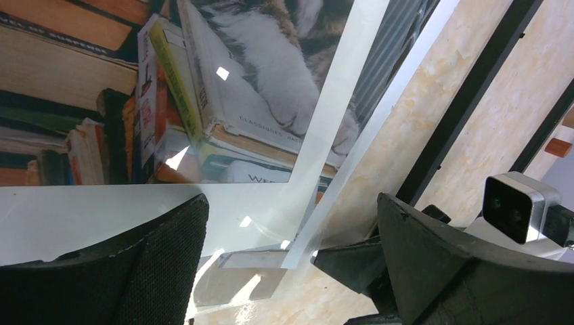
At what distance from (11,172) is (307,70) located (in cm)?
12.8

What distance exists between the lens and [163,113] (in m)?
0.120

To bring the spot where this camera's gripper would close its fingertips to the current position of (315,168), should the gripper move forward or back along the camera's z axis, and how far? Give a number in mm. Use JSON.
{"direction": "forward", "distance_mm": 43}

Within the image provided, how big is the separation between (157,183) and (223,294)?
0.105m

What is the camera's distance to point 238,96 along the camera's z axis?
136 mm

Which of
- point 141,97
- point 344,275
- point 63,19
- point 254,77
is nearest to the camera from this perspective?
point 63,19

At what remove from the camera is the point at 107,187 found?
12.1 centimetres

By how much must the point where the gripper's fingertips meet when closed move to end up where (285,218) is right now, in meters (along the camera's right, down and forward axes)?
(-0.004, 0.018, 0.049)

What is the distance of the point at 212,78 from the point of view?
125 mm

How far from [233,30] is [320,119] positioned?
0.073m

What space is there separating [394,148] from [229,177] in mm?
147

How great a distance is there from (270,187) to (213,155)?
0.046m

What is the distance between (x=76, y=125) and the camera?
0.343ft

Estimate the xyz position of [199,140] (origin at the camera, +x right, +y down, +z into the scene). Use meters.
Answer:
(-0.043, -0.010, 0.135)

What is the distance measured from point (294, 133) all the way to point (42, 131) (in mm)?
111

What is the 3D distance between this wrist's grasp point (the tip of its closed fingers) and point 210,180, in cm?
4.3

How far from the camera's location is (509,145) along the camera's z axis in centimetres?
41.7

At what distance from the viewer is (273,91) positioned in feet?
0.479

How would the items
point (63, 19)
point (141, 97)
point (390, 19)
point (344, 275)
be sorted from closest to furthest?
point (63, 19), point (141, 97), point (390, 19), point (344, 275)

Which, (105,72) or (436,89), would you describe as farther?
(436,89)

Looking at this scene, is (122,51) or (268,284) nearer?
(122,51)

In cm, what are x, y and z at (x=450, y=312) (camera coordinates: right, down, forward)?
(4.4, 4.1, 8.0)

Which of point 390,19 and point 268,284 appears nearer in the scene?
point 390,19

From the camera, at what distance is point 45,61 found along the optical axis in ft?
0.302

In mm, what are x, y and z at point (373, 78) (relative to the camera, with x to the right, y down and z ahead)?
(52, -53, 184)

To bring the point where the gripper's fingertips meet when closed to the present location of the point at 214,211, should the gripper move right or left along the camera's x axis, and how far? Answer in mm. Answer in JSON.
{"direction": "left", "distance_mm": 42}

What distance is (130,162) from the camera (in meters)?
0.122
